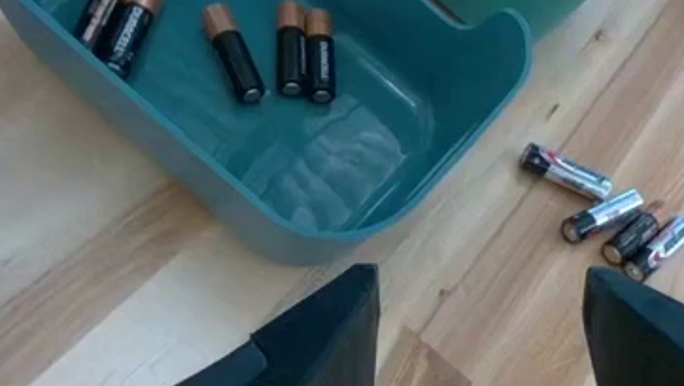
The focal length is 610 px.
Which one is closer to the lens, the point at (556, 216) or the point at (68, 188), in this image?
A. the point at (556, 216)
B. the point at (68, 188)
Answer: B
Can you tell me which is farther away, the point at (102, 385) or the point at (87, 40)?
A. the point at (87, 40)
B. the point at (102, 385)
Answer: A
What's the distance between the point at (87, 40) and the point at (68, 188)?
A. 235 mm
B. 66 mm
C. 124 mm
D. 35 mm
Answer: B
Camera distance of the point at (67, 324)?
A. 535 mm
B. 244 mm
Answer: B
